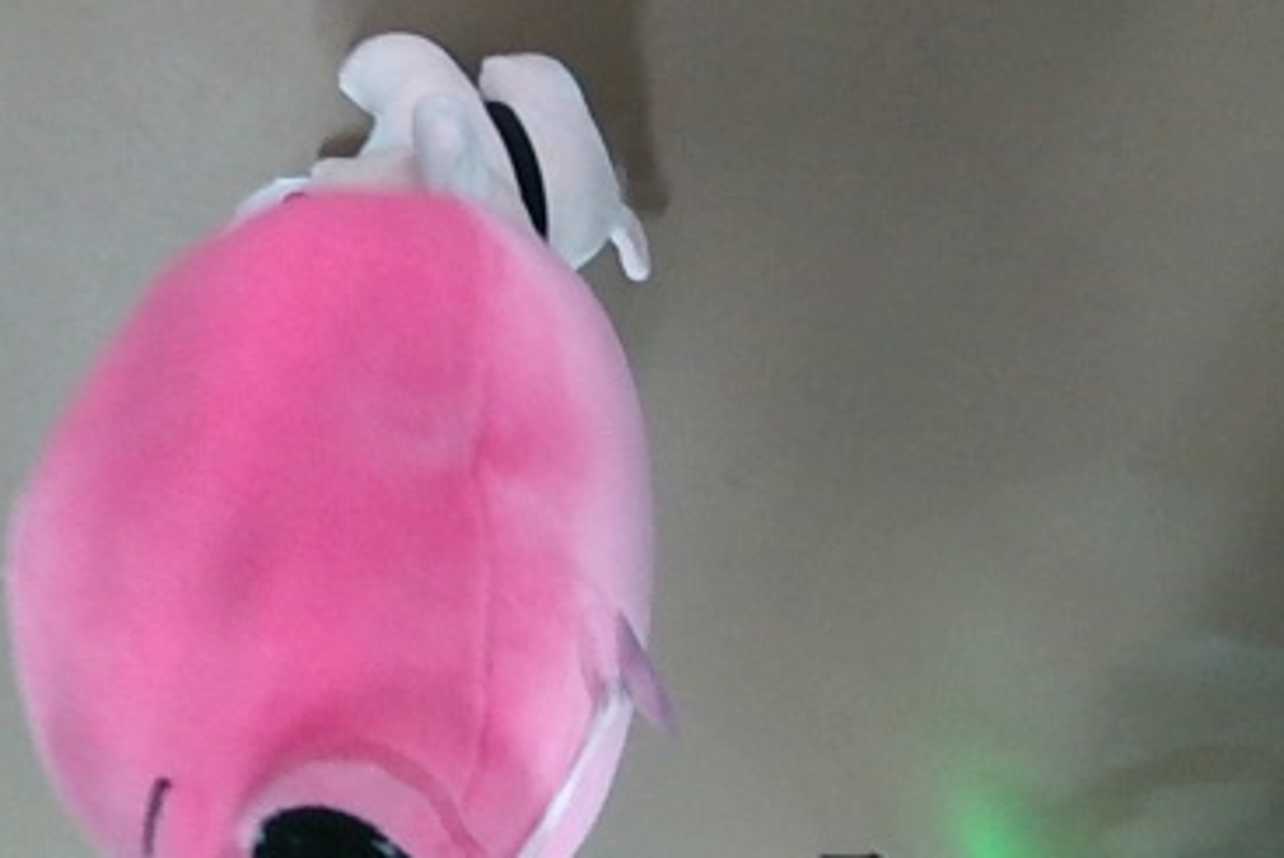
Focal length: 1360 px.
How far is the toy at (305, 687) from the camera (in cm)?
27.6
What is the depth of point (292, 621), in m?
0.253
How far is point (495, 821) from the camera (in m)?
0.242
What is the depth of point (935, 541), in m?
0.698
